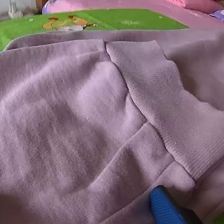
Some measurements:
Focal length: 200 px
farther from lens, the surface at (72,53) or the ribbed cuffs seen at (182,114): the surface at (72,53)
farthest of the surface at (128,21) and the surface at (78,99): the surface at (128,21)
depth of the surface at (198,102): 7.1 in
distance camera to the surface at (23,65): 6.8 in
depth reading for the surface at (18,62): 6.8 in
